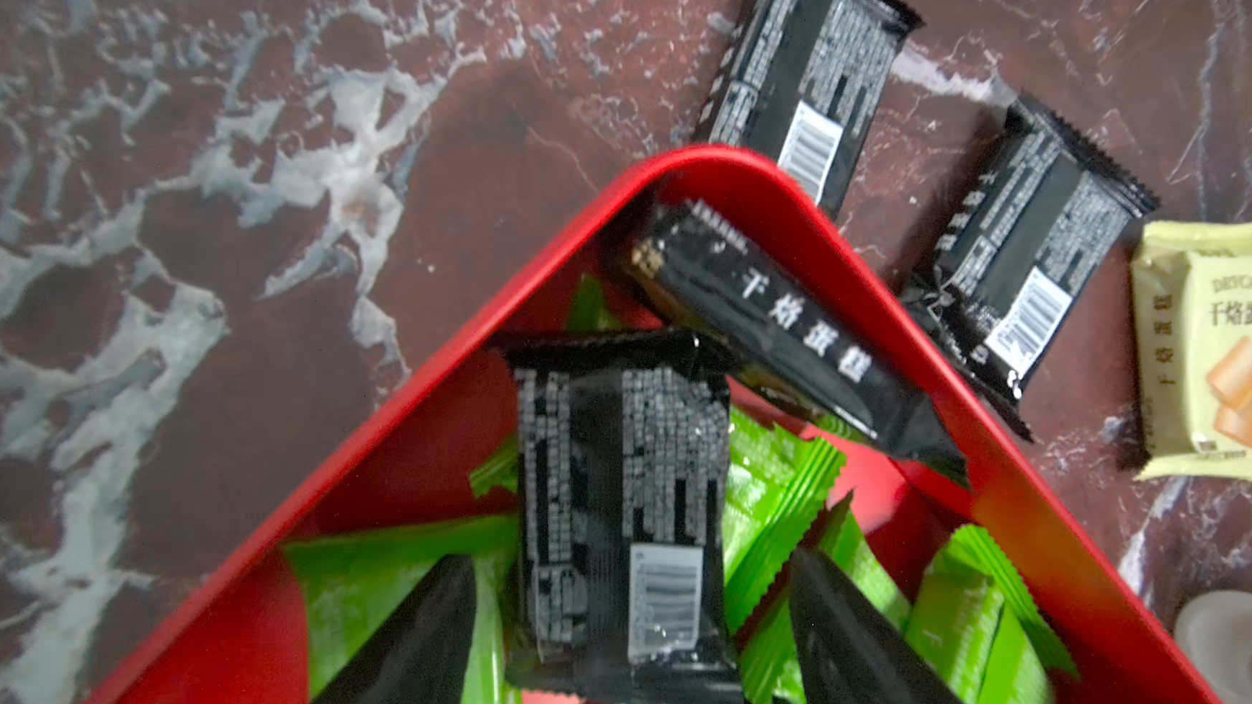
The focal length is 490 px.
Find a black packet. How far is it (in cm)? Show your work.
Location: (615, 466)
Endpoints: (522, 527), (721, 525)
Apparent size = √((721 - 522)² + (527 - 525)²) = 199 px
Actual size ≈ 4.0 cm
Depth = focal length · actual size / apparent size = 490 · 4.0 / 199 = 9.8 cm
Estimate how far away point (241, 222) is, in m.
0.12
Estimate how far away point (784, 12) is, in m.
0.13
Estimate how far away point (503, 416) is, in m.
0.12
